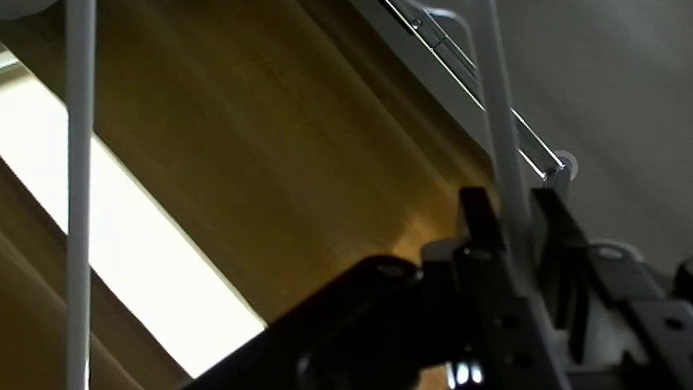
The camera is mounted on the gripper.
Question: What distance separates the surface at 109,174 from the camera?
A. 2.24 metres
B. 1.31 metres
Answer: B

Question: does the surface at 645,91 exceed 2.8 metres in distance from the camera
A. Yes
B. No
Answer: B

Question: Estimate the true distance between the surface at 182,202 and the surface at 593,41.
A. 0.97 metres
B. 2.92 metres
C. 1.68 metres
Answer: C

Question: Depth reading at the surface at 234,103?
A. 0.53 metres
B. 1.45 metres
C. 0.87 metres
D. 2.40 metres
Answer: B

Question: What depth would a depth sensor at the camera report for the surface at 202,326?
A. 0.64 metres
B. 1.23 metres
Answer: B

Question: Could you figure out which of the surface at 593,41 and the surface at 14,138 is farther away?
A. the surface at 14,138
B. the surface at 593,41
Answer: B

